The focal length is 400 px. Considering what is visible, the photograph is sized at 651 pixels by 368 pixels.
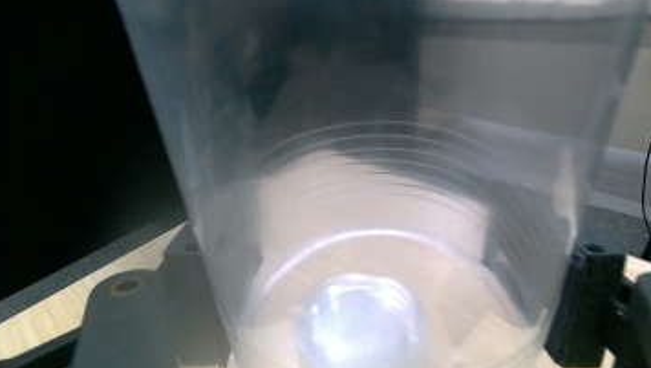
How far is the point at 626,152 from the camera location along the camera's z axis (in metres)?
1.291

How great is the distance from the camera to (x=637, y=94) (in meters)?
1.222

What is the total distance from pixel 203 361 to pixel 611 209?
5.396 ft

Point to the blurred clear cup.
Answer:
(362, 328)

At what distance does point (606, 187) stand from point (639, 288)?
5.327 ft

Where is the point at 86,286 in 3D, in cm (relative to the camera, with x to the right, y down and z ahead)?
(-27.7, 11.9, 46.9)

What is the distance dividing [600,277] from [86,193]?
0.852 metres

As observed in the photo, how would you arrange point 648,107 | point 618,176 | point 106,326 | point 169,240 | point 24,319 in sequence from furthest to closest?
1. point 618,176
2. point 648,107
3. point 169,240
4. point 24,319
5. point 106,326

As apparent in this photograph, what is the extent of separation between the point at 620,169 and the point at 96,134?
1.546m

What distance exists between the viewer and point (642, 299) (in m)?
0.060

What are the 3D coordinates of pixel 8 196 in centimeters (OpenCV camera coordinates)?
(-53.6, 2.2, 68.4)

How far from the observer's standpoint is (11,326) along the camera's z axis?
431 millimetres

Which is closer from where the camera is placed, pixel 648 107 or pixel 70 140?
pixel 70 140

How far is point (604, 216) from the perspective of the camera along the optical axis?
52.47 inches

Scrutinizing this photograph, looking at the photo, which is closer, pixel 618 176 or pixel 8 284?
pixel 8 284

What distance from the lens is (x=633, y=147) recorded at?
4.225ft

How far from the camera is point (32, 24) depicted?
64.9 cm

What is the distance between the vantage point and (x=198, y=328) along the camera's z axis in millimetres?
76
